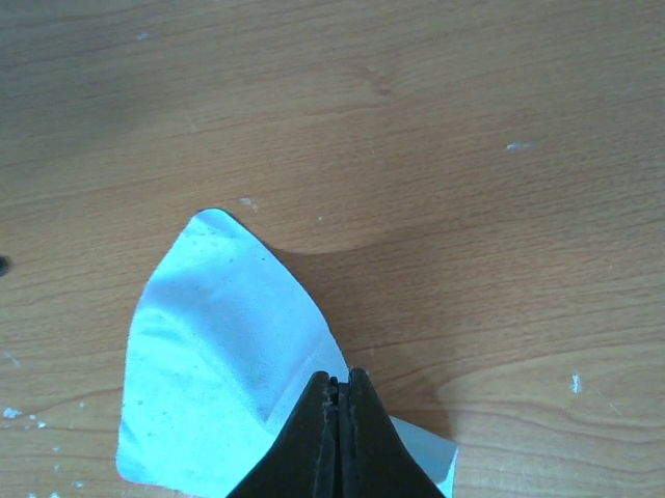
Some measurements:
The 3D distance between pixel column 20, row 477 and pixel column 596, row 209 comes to 272mm.
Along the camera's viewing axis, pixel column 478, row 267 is 150mm out.
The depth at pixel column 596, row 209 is 143mm.
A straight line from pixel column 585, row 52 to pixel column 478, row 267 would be 85mm long.
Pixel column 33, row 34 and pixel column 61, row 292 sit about 115mm from each other.
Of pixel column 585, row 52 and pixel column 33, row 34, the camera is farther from pixel column 33, row 34.
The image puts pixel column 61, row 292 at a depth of 181mm.
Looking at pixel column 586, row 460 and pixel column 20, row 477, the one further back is pixel column 20, row 477.
